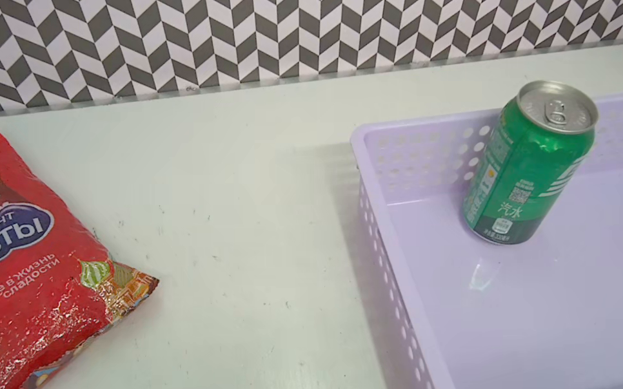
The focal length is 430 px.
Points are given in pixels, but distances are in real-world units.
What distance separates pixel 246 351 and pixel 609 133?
1.224 ft

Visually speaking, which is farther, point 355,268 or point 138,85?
point 138,85

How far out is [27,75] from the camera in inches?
19.28

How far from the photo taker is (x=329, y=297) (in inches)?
13.61

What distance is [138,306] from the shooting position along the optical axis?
336 mm

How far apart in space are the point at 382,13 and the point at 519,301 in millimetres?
346

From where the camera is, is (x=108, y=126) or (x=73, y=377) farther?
(x=108, y=126)

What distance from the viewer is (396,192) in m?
0.405

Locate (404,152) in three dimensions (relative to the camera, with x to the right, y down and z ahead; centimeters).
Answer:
(7.9, -3.0, 37.9)

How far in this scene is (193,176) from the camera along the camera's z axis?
1.429 ft

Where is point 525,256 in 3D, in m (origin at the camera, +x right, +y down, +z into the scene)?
(0.183, 0.052, 0.379)

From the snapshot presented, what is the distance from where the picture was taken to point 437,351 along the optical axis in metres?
0.238

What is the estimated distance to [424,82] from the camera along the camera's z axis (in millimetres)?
561

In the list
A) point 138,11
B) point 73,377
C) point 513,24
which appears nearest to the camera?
point 73,377

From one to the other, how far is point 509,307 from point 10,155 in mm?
464

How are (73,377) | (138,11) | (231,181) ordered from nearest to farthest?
(73,377), (231,181), (138,11)

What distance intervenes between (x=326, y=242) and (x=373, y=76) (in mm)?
262

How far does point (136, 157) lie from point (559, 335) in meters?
0.414

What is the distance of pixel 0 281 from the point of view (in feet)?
0.984

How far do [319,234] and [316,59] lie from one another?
25.1 centimetres

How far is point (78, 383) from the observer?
29.3cm

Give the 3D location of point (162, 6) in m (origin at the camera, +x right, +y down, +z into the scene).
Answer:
(-0.158, -0.183, 0.478)

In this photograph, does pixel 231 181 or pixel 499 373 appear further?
pixel 231 181
